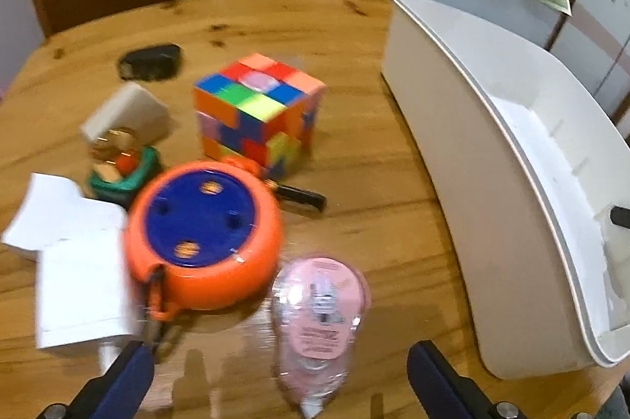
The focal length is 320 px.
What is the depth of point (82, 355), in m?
0.145
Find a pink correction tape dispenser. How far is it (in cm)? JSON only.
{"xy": [318, 297], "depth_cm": 15.0}
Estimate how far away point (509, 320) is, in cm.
12.5
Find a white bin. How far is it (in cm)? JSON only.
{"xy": [529, 166], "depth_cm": 10.6}
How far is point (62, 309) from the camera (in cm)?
12.6
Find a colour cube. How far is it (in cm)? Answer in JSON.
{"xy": [257, 107], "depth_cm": 15.4}
